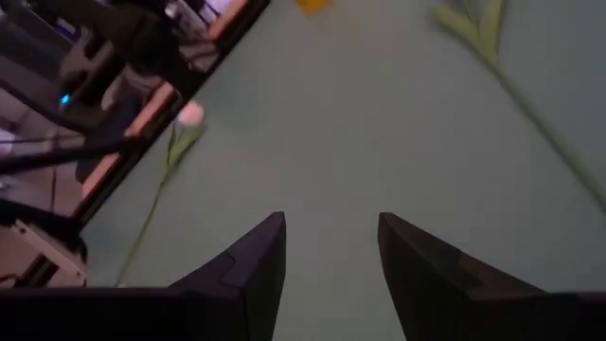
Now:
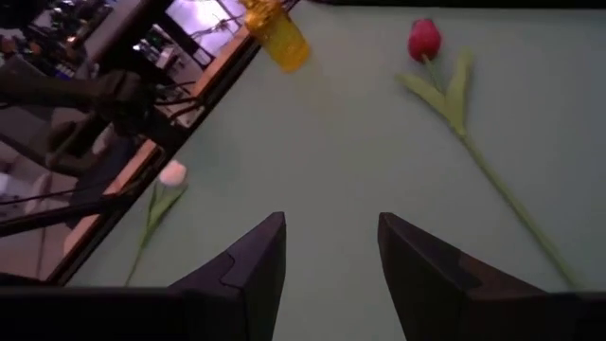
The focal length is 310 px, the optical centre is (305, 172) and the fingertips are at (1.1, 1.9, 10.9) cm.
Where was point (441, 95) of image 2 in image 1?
[474, 26]
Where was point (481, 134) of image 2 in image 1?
[514, 62]
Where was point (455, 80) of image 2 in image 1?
[490, 6]
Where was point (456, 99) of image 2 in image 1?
[490, 28]
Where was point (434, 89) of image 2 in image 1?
[466, 19]
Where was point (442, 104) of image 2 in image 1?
[475, 36]
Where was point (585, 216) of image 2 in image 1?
out of view
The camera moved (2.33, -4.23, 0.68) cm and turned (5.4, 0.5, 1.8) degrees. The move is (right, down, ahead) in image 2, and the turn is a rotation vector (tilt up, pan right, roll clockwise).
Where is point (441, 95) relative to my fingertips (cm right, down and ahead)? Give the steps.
Match in image 1: (474, 26)
Lens distortion: small
Corrected for the turn = (474, 26) rotated by (-5.4, -0.5, -1.8) degrees = (460, 56)
Parallax in y = 56 - 95 = -39 px
Pixels from centre = 56 - 172 = -116 px
Depth = (focal length · move down - pixels from centre · move ahead) / parallax = (310 · (-4.23) - (-116) · 0.68) / (-39) = (-1311.3 - (-78.88)) / (-39) = -1232.42 / (-39) = 31.6 cm
Right of the camera = (x - centre x) · depth / focal length = (441 - 305) · 31.6 / 310 = 13.9 cm
Down from the camera = (y - centre y) · depth / focal length = (95 - 172) · 31.6 / 310 = -7.8 cm
From the fingertips = (right, down, depth) - fingertips = (13.9, -7.8, 31.6) - (1.1, 1.9, 10.9) = (12.8, -9.7, 20.7) cm
Between the fingers? no
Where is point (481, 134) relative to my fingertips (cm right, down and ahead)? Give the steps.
Match in image 1: (514, 62)
Lens distortion: small
Corrected for the turn = (514, 62) rotated by (-5.4, -0.5, -1.8) degrees = (501, 88)
Parallax in y = 88 - 134 = -46 px
Pixels from centre = 88 - 172 = -84 px
Depth = (focal length · move down - pixels from centre · move ahead) / parallax = (310 · (-4.23) - (-84) · 0.68) / (-46) = (-1311.3 - (-57.12)) / (-46) = -1254.18 / (-46) = 27.3 cm
Right of the camera ≈ 15.7 cm
Down from the camera ≈ -3.3 cm
From the fingertips = (right, down, depth) - fingertips = (15.7, -3.3, 27.3) - (1.1, 1.9, 10.9) = (14.6, -5.2, 16.4) cm
Between the fingers? no
